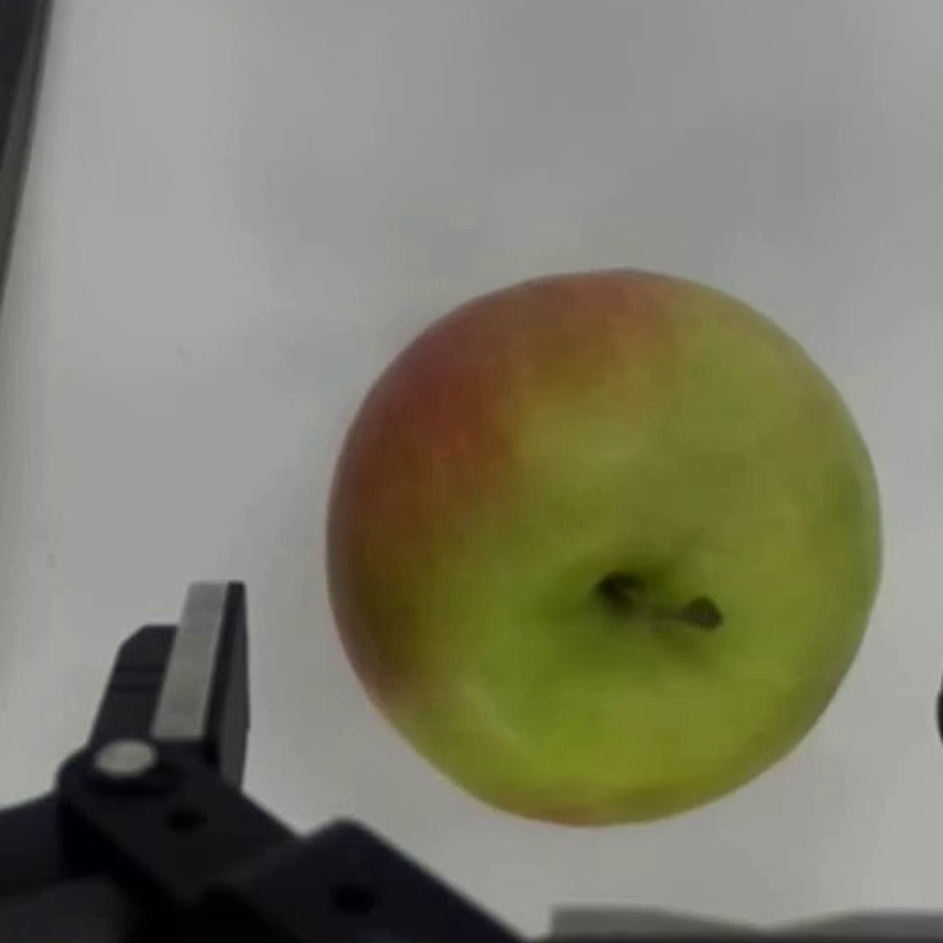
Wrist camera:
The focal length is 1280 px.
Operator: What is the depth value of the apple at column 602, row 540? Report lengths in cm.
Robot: Roughly 13.9 centimeters from the viewpoint.
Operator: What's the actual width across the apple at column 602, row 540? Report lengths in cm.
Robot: Close to 6.3 centimeters.
